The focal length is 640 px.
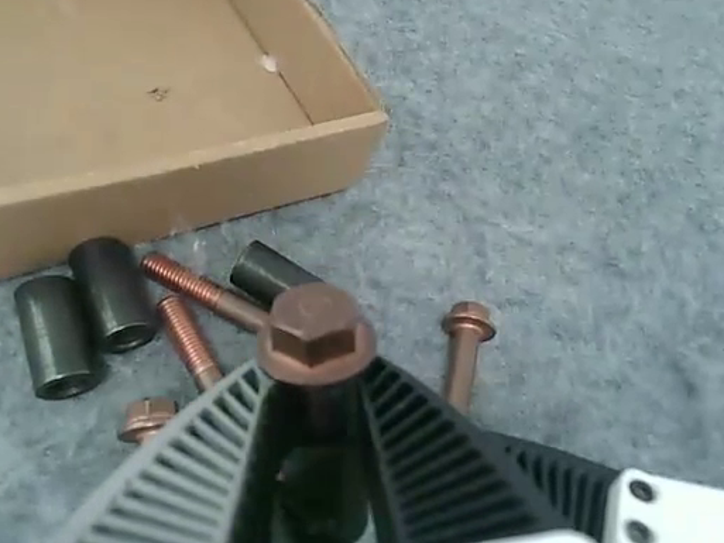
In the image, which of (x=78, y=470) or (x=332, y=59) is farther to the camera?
(x=332, y=59)

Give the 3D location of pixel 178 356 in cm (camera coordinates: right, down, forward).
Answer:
(-6.0, 2.8, 20.9)

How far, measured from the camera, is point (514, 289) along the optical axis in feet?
0.89

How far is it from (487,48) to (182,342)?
0.819 ft

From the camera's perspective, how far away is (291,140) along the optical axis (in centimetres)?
21.5

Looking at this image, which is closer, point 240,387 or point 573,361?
point 240,387

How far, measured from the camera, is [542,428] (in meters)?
0.24

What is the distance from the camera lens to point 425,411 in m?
0.10

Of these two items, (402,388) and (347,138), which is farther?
(347,138)

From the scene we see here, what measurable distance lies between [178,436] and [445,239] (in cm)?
19.1

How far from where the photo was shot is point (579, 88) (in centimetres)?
36.8

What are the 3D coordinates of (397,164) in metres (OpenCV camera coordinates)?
(0.016, -0.049, 0.291)

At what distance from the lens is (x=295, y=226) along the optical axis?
0.834 ft

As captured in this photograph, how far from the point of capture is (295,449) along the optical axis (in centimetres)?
12.3

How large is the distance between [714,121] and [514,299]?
0.22 m

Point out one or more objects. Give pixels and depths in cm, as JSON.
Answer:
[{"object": "copper bolt", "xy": [319, 333], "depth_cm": 10.5}, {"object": "box floor", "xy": [72, 65], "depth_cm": 25.7}]

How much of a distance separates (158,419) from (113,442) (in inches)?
0.63

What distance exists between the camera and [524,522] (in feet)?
0.27
